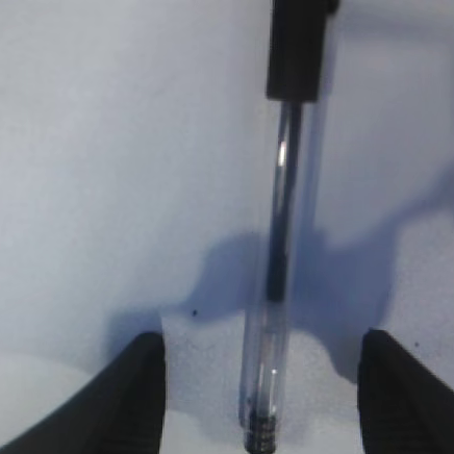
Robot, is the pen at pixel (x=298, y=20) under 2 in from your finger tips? no
